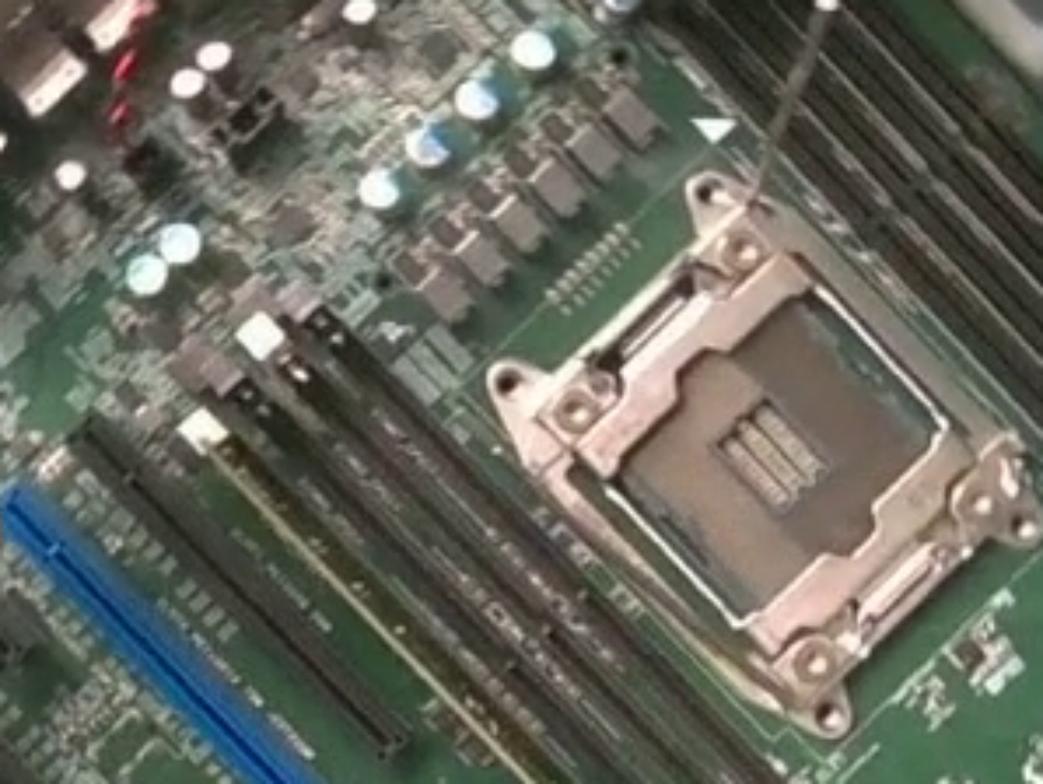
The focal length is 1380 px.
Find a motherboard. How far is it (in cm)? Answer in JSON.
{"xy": [561, 393], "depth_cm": 27.5}
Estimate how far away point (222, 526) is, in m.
0.282
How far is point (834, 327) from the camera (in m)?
0.282
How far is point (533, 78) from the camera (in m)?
0.279
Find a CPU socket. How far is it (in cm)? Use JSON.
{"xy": [754, 439], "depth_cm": 28.2}
